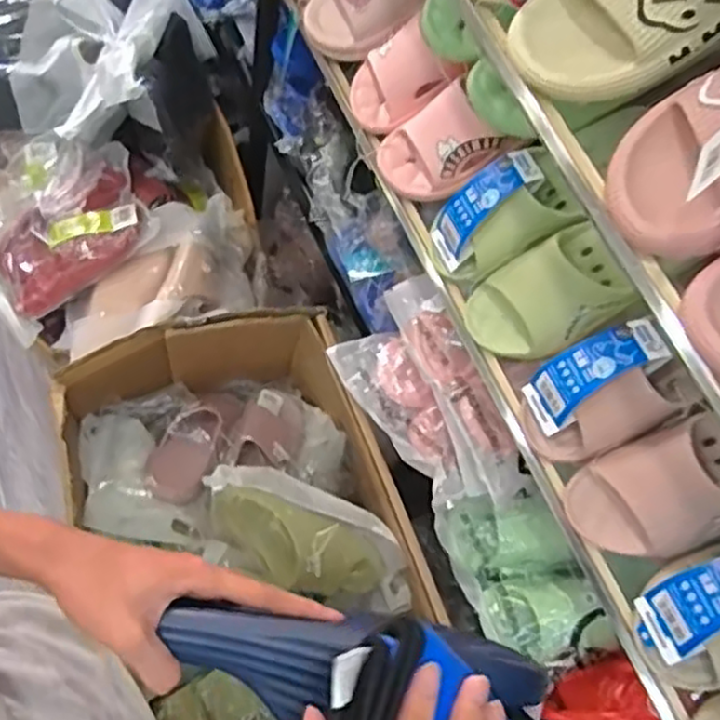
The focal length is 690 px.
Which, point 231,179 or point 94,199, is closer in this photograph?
point 94,199

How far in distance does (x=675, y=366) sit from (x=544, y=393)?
0.12m

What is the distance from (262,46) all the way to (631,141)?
0.72m

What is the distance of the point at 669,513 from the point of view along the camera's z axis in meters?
0.67

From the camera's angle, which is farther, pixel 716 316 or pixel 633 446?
pixel 633 446

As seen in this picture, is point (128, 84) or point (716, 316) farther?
point (128, 84)

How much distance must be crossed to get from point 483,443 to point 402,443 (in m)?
0.13

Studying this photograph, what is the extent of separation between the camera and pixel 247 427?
3.648 ft

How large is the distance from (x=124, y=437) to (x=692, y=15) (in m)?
0.86

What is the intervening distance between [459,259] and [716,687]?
0.45 m

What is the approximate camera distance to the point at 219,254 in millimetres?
1128

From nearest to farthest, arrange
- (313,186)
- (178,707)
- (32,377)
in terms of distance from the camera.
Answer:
(178,707) < (313,186) < (32,377)

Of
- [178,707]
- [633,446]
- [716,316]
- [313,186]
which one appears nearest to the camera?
[716,316]

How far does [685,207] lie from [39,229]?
0.97m

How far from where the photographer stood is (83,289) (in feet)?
3.64

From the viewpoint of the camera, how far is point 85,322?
1070mm

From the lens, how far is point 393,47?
0.83 metres

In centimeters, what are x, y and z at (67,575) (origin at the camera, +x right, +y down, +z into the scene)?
(-17.7, 12.9, 39.1)

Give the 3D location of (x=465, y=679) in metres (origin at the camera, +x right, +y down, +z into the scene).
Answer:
(0.050, 0.164, 0.371)

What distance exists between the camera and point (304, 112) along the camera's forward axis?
1091 millimetres

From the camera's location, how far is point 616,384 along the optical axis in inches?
26.56

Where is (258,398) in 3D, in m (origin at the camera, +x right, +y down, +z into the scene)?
(-0.178, 0.065, 1.141)

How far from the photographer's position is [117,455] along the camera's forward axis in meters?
1.02
